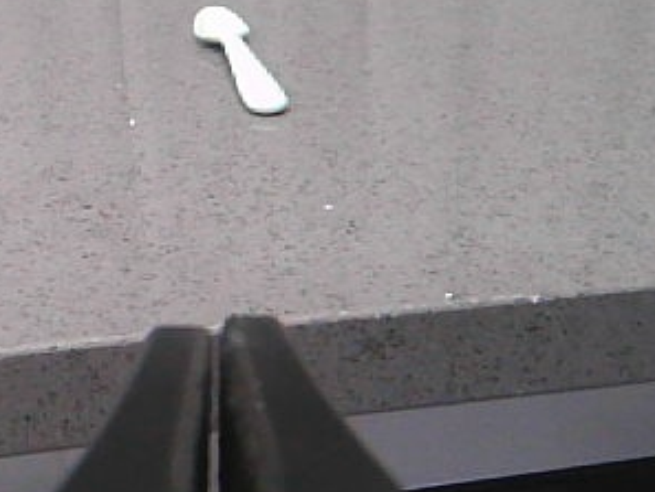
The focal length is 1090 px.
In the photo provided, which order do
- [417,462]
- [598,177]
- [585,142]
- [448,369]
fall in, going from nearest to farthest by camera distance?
[448,369] < [417,462] < [598,177] < [585,142]

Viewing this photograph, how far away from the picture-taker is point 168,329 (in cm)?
12.3

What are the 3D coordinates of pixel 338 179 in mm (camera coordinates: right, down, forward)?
(5, -28, 477)

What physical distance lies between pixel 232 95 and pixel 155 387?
47.6cm

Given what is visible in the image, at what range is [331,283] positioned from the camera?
39.7 centimetres

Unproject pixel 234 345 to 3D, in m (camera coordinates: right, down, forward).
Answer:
(-0.010, 0.010, 0.117)

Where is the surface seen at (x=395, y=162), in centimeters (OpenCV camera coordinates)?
(3.0, -3.7, 49.3)

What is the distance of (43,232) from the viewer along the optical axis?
1.394 feet

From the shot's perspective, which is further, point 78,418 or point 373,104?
point 373,104

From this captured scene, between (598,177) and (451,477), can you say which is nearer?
(451,477)

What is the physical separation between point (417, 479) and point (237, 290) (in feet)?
0.347

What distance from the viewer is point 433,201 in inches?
18.04

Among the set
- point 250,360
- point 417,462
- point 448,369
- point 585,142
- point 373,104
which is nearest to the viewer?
point 250,360

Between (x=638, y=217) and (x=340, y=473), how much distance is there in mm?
381

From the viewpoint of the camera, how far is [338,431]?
0.322ft

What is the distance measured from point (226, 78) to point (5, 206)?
18.3cm

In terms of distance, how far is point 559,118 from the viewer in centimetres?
54.5

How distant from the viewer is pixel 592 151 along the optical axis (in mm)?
510

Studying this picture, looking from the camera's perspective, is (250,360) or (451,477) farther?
(451,477)

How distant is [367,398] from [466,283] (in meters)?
0.053

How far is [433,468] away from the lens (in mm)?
433

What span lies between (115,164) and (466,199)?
0.154 m

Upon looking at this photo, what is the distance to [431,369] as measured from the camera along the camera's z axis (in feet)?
1.305
